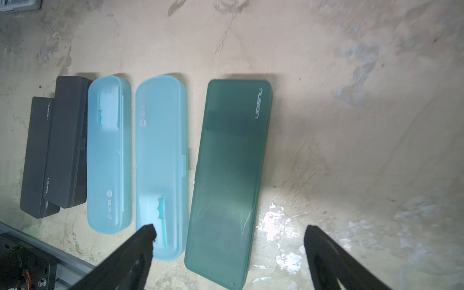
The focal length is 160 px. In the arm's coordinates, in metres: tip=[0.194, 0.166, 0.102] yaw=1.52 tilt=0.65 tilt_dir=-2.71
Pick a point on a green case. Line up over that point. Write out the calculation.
Green case: pixel (239, 101)
Going straight down, the gripper lands at: (253, 206)
Gap right in the picture ~ -0.013 m
Gap up in the picture ~ 0.099 m
Picture right, in the arm's axes = (cos(yaw), sin(yaw)) = (cos(1.52), sin(1.52)) = (0.051, 0.999)
Picture up, in the arm's axes = (-sin(yaw), cos(yaw)) = (-0.999, 0.051)
Move = gap right * picture right + gap up * picture up = -0.013 * (0.051, 0.999) + 0.099 * (-0.999, 0.051) = (-0.100, -0.008) m
Target = tip + move = (0.194, 0.166) + (-0.100, -0.008) = (0.094, 0.158) m
Length of the move = sqrt((-0.100)**2 + (-0.008)**2) = 0.100 m
Lined up before the move (within 0.02 m)? 0.100 >= 0.02, so no
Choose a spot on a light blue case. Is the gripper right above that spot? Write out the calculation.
Light blue case: pixel (108, 102)
Going straight down, the gripper lands at: (253, 206)
Gap right in the picture ~ -0.218 m
Gap up in the picture ~ 0.123 m
Picture right, in the arm's axes = (cos(yaw), sin(yaw)) = (cos(1.52), sin(1.52)) = (0.051, 0.999)
Picture up, in the arm's axes = (-sin(yaw), cos(yaw)) = (-0.999, 0.051)
Move = gap right * picture right + gap up * picture up = -0.218 * (0.051, 0.999) + 0.123 * (-0.999, 0.051) = (-0.134, -0.212) m
Target = tip + move = (0.194, 0.166) + (-0.134, -0.212) = (0.060, -0.046) m
Length of the move = sqrt((-0.134)**2 + (-0.212)**2) = 0.251 m
Lined up (within 0.02 m)? 0.251 >= 0.02, so no
